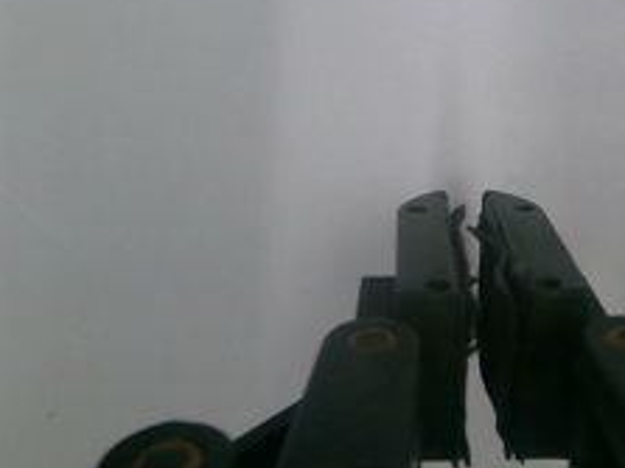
> Measure the spot at (102, 4) to the spot at (281, 180), straight line.
1. 2.3 cm
2. 1.1 cm
3. 4.9 cm
3. 4.9 cm
> From where this photo was taken, how far away is the spot at (589, 236)?
1. 2.4 cm
2. 24.0 cm
3. 11.2 cm
4. 5.2 cm
3. 11.2 cm
> Judging from the image, how far is the spot at (360, 119) from the spot at (121, 37)?
1. 4.9 cm
2. 8.5 cm
3. 2.9 cm
4. 1.7 cm
1. 4.9 cm
> how far away is the spot at (267, 43) from the camera in this shot
1. 3.4 cm
2. 6.3 cm
3. 11.9 cm
3. 11.9 cm
> How far away from the viewer does the spot at (121, 37) sit?
1. 12.4 cm
2. 6.2 cm
1. 12.4 cm
> what is distance of the spot at (102, 4) to the camera
1. 19.6 cm
2. 12.4 cm
2. 12.4 cm
